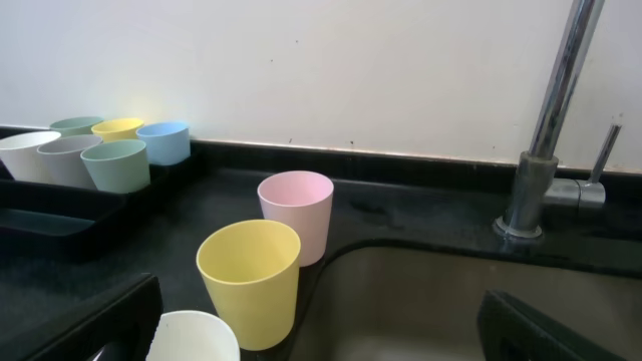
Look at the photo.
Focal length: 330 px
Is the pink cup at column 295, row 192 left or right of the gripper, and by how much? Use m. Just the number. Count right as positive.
-0.031
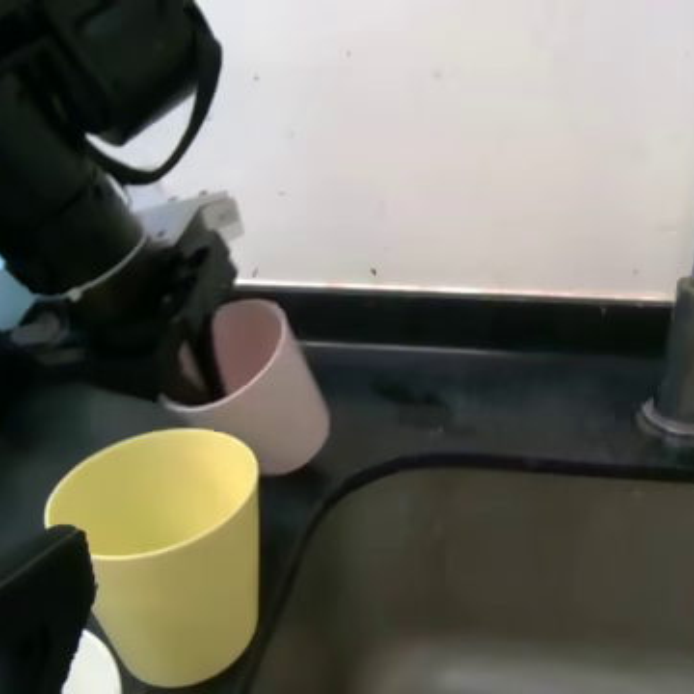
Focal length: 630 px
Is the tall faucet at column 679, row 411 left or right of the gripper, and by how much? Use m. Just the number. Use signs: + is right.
0.175
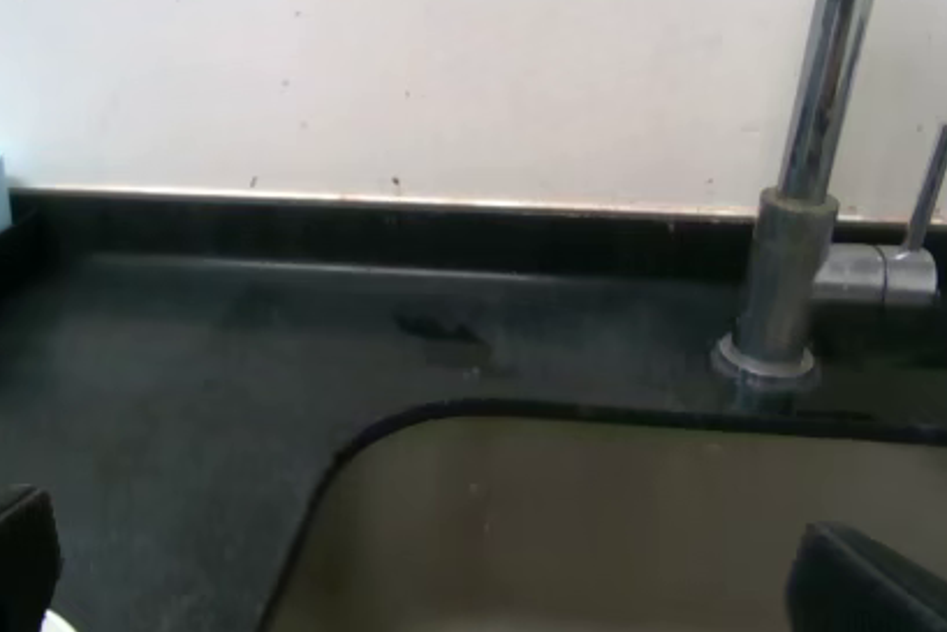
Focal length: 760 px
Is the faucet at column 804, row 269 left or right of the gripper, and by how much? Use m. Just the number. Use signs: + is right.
0.185
